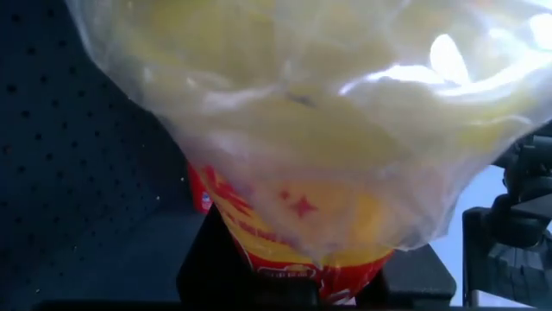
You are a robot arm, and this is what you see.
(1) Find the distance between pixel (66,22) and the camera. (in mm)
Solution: 251 millimeters.
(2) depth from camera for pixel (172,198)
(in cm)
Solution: The camera is 45.6 centimeters from pixel (172,198).
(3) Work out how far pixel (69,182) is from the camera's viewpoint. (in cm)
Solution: Around 30.1 centimeters.
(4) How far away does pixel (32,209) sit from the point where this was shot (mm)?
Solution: Around 277 millimeters.
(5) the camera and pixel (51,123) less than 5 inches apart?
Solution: no
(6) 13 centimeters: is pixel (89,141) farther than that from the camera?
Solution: yes
